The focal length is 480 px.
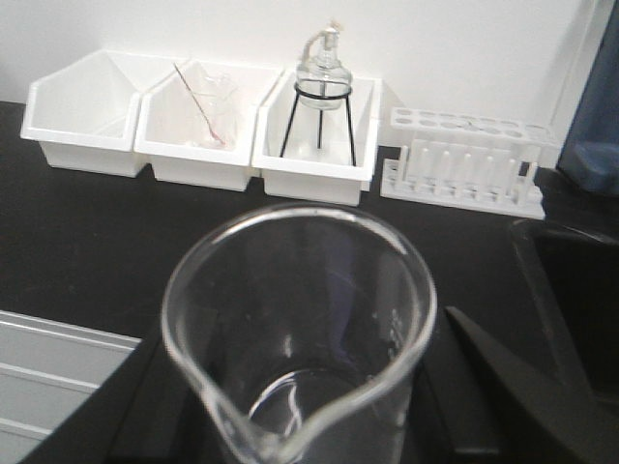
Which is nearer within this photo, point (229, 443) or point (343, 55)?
point (229, 443)

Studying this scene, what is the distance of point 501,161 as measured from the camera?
2.177ft

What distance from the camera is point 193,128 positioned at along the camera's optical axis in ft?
2.479

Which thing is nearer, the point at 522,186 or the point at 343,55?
the point at 522,186

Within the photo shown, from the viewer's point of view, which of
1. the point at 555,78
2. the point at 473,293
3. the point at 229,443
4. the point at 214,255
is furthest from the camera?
the point at 555,78

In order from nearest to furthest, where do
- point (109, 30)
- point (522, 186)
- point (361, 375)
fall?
point (361, 375) < point (522, 186) < point (109, 30)

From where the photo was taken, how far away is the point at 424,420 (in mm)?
89

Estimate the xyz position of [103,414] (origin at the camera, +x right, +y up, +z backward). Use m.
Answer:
(-0.033, -0.032, -0.077)

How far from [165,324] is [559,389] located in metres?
0.071

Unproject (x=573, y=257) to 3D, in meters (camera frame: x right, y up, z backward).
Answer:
(0.345, -0.054, -0.630)

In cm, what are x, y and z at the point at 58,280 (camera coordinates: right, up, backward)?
(-26.0, -6.7, -50.2)

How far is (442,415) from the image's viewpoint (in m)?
0.082

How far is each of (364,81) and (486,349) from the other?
0.717 m

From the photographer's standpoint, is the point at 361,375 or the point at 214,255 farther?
the point at 361,375

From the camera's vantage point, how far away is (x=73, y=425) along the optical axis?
0.075 meters

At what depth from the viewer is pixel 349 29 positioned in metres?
0.736

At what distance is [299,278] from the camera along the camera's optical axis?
128 mm

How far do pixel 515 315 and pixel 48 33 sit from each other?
0.836 metres

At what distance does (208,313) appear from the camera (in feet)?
0.349

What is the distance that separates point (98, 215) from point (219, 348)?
1.822 feet

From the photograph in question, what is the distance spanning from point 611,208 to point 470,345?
71.0 centimetres

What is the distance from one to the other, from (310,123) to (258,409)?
0.656 metres

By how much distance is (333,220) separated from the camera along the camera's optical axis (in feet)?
0.401
